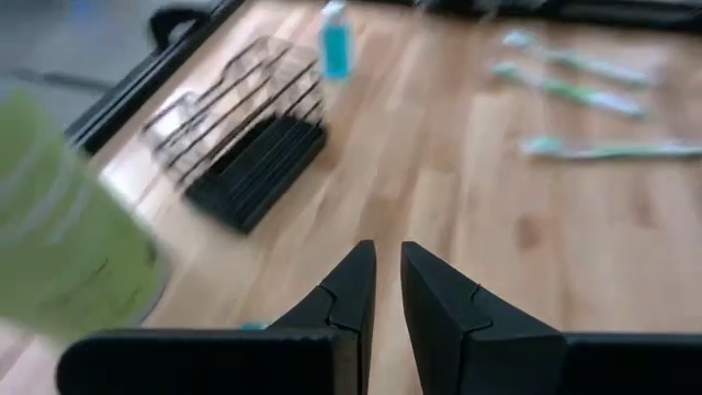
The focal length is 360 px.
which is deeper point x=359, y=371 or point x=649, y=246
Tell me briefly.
When point x=359, y=371 and point x=649, y=246 are compared by camera distance, the farther is point x=649, y=246.
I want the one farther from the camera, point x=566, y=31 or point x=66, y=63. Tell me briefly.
Ranking point x=566, y=31 and point x=66, y=63 by depth, the farther comes out as point x=66, y=63.
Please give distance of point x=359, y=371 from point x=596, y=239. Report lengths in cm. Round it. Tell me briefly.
From point x=359, y=371 to point x=596, y=239 it is 34 cm.
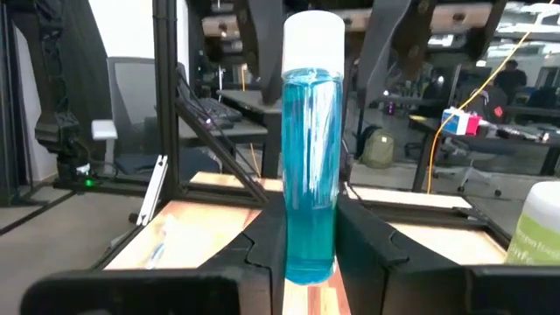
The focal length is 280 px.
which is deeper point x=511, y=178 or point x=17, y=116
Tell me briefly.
When point x=511, y=178 and point x=17, y=116 are compared by camera distance, the farther is point x=511, y=178.
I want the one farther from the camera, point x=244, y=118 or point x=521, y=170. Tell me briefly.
Ranking point x=244, y=118 and point x=521, y=170 by depth, the farther comes out as point x=521, y=170.
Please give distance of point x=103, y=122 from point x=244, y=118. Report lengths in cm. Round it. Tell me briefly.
From point x=103, y=122 to point x=244, y=118 it is 74 cm.
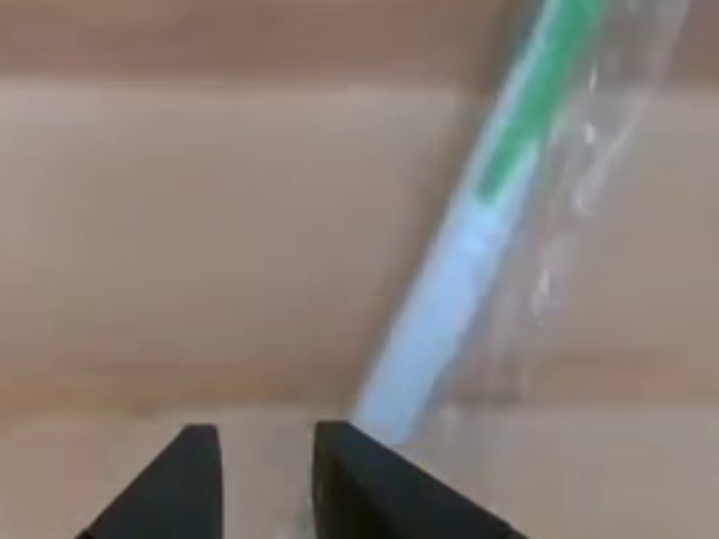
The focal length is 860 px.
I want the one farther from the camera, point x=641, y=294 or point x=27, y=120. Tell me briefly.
Ranking point x=641, y=294 and point x=27, y=120 by depth, the farther comes out as point x=641, y=294.
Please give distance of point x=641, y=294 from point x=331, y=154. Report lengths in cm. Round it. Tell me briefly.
From point x=641, y=294 to point x=331, y=154 it is 6 cm.
